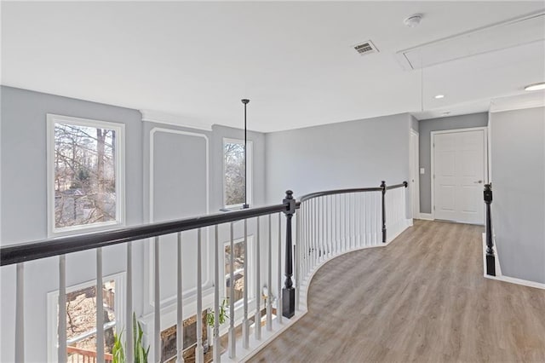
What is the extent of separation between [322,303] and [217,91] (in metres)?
2.78

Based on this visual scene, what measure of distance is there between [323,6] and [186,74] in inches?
67.5

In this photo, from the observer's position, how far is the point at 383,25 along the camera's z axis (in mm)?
2004

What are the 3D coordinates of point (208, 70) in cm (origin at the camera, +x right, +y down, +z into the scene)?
(-67, -116, 282)

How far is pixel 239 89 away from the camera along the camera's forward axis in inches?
136

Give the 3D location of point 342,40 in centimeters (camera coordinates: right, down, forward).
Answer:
(58, -116, 222)

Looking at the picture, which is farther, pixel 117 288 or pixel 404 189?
pixel 404 189

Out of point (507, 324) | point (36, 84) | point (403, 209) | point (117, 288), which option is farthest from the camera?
point (403, 209)

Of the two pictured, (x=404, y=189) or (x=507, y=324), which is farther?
(x=404, y=189)

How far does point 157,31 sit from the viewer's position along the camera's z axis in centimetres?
206

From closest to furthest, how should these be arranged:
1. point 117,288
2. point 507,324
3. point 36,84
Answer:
point 507,324 → point 36,84 → point 117,288

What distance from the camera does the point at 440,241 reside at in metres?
4.27

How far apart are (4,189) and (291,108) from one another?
13.0 feet

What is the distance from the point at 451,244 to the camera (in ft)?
13.5

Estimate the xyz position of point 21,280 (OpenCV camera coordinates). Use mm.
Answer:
(-820, 325, 883)

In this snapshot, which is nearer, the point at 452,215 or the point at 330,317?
the point at 330,317

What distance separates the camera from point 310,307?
225 cm

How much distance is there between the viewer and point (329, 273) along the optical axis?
9.74 feet

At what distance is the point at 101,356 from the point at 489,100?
18.3ft

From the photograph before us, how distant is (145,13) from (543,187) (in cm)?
513

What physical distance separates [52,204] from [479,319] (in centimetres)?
471

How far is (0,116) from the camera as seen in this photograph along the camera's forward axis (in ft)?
10.3

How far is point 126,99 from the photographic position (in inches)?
151
